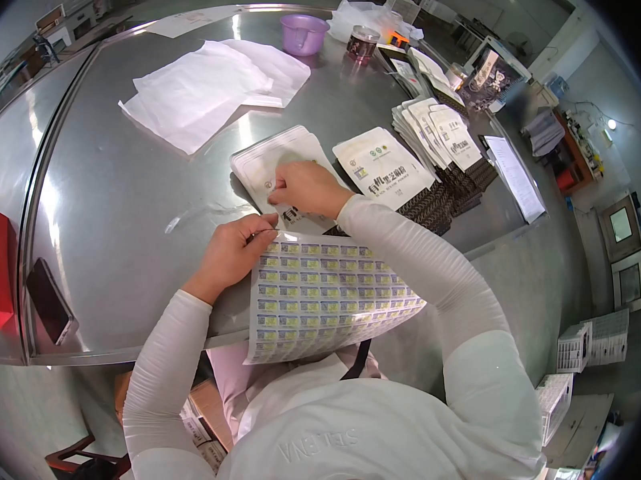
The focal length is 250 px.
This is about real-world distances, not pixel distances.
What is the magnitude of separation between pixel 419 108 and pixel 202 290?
56.0 centimetres

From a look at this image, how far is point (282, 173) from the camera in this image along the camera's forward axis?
0.33 metres

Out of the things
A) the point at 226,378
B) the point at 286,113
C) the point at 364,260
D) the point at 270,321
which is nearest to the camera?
the point at 270,321

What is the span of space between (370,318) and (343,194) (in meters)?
0.18

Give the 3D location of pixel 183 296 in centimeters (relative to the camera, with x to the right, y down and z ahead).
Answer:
(-15.6, 6.4, 24.7)

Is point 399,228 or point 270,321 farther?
point 270,321

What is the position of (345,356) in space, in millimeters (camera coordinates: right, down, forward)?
(52, 229, 450)

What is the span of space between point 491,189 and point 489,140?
734 mm

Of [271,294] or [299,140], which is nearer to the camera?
[271,294]

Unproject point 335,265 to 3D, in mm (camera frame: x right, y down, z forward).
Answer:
(21, 36, 350)

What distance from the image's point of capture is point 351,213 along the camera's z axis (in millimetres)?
282

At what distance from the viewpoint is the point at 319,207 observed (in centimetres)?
29.9

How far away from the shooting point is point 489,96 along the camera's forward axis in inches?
25.48

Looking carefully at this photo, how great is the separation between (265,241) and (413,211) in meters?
0.27

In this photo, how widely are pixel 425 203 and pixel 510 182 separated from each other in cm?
45.6

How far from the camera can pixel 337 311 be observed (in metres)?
0.33

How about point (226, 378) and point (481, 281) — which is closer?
point (481, 281)

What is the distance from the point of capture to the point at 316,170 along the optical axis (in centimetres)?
33.0

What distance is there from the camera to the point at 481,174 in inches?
19.51

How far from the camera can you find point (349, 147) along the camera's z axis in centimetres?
42.7

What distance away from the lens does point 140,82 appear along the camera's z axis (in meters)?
0.41

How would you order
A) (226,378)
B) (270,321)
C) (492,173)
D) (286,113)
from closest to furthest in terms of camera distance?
(270,321) < (226,378) < (286,113) < (492,173)

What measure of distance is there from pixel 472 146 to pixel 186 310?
2.329ft
